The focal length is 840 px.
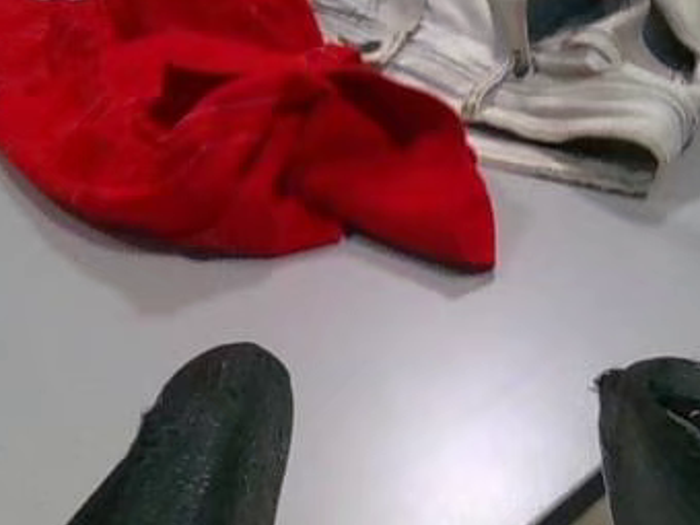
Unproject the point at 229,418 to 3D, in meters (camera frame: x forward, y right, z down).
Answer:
(0.078, -0.011, 0.015)

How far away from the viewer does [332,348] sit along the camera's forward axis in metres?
0.300

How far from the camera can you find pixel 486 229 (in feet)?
1.144

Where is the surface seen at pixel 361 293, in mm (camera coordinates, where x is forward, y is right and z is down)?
(331, 5, 13)

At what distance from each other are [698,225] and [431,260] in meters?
0.125

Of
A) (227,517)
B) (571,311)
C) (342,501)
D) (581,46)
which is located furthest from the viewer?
(581,46)

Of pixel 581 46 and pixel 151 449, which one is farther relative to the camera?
pixel 581 46

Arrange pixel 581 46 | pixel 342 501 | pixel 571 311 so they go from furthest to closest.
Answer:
pixel 581 46 → pixel 571 311 → pixel 342 501

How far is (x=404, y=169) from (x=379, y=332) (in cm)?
9.4

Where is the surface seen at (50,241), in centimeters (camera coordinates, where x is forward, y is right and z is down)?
(37.6, -13.1, -0.8)

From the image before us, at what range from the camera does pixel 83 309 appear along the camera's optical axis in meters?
0.327

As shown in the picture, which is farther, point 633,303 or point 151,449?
point 633,303

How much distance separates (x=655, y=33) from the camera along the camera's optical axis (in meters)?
0.458

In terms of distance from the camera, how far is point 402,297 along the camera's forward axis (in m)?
0.328

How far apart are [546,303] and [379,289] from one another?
65 mm

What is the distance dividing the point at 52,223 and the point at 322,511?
223 mm

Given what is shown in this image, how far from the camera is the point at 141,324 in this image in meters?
0.317

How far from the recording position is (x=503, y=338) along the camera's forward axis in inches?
11.89

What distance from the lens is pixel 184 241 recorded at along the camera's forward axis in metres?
0.359

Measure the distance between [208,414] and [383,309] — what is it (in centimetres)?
24.4

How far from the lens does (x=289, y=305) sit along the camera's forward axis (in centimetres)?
32.5

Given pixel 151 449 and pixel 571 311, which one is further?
pixel 571 311

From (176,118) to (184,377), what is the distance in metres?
0.338
